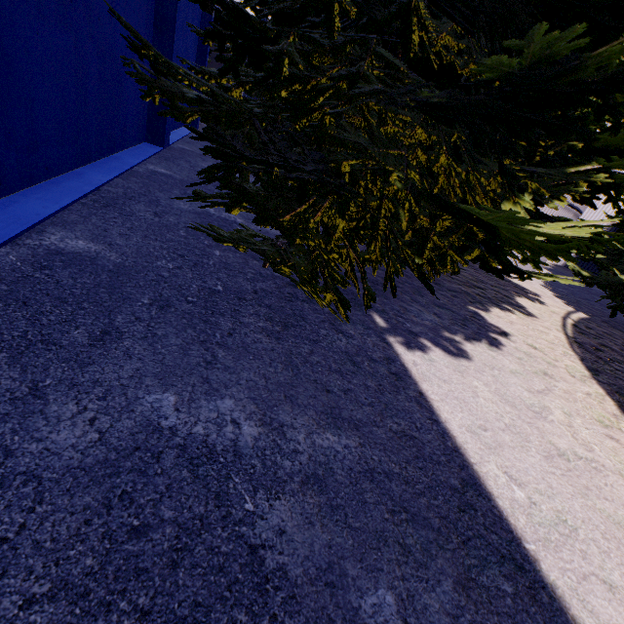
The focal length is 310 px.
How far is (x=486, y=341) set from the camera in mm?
4836

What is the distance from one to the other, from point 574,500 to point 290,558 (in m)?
2.47

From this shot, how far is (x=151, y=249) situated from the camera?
3789 millimetres

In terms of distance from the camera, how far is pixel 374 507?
1914 millimetres

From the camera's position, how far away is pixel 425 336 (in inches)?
167

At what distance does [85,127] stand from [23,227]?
124 inches

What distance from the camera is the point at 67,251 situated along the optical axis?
3.16 metres

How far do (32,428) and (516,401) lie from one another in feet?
14.1

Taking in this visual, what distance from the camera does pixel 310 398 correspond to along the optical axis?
253cm

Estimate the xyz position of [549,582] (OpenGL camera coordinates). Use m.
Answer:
(1.43, -1.63, -1.88)

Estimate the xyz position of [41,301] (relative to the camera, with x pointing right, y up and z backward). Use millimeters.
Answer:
(-2124, 80, -2449)

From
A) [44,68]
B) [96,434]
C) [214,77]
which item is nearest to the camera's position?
[96,434]

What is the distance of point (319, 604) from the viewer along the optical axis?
4.68ft

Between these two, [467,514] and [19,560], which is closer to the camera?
[19,560]

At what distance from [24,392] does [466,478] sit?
9.79ft

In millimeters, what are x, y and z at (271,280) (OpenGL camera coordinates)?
(-539, 422, -4156)

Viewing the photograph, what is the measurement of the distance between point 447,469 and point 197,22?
785 inches

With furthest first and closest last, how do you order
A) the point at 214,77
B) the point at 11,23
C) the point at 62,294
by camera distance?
the point at 214,77, the point at 11,23, the point at 62,294

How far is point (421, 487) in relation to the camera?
215 cm

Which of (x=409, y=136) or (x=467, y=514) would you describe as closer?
(x=467, y=514)

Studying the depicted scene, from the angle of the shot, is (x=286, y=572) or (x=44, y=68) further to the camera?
(x=44, y=68)

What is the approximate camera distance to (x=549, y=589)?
1.84 m

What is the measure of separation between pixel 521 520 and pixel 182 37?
16.5 m
